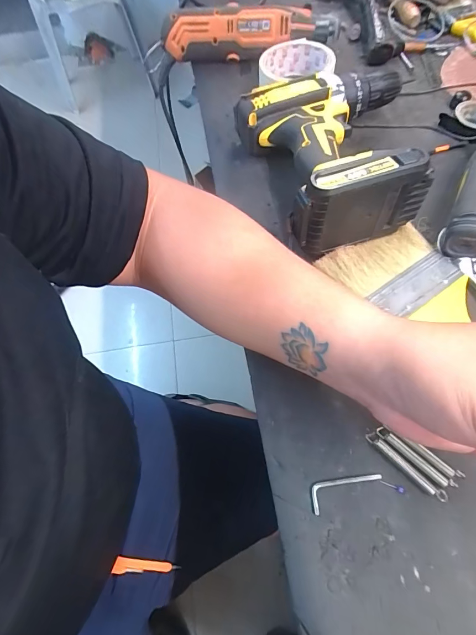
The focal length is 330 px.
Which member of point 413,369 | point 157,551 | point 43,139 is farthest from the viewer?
point 157,551

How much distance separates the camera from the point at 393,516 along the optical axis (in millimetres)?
231

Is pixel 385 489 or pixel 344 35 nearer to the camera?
pixel 385 489

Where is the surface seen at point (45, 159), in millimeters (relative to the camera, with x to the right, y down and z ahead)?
(-132, -107, 225)

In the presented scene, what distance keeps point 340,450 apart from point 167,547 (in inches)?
11.27

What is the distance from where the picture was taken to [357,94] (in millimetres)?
368

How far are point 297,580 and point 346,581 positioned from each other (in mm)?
33

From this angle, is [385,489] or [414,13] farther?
[414,13]

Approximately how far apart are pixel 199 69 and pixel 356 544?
58.4cm

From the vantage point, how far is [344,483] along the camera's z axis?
24.1cm

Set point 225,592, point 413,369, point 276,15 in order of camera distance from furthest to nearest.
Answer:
point 225,592 > point 276,15 > point 413,369

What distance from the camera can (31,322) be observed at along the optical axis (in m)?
0.221

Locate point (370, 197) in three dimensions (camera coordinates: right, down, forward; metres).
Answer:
(0.107, -0.096, 0.266)

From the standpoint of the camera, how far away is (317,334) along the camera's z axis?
206 millimetres

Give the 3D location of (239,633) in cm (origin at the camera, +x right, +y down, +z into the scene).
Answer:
(0.4, 74.5, 74.3)

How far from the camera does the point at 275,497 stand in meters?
0.245

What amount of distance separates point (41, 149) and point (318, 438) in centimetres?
29.2

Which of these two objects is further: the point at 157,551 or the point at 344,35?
the point at 344,35

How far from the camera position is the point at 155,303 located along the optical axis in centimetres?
110.6

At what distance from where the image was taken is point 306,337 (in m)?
0.212

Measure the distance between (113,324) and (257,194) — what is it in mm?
882

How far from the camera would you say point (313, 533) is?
230 millimetres

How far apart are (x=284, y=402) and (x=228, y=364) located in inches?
32.96
